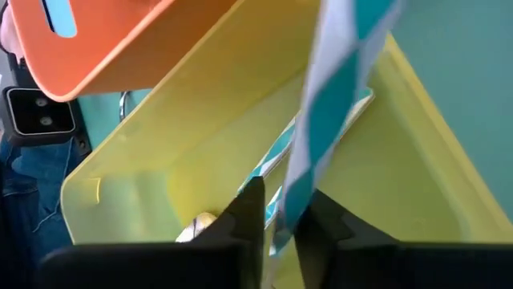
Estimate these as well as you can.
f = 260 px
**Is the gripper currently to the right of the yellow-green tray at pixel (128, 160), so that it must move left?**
Yes

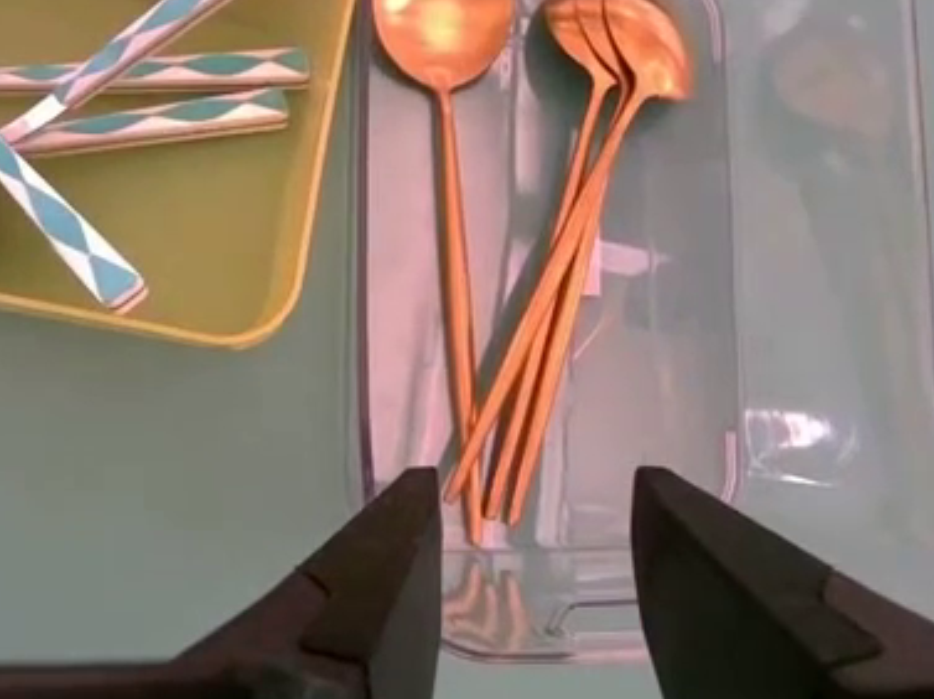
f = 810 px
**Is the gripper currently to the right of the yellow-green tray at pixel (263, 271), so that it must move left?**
Yes

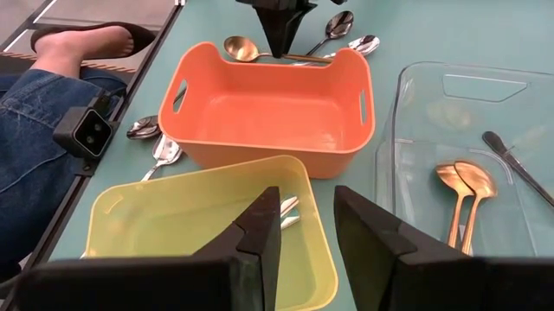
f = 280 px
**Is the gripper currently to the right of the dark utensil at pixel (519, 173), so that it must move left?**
No

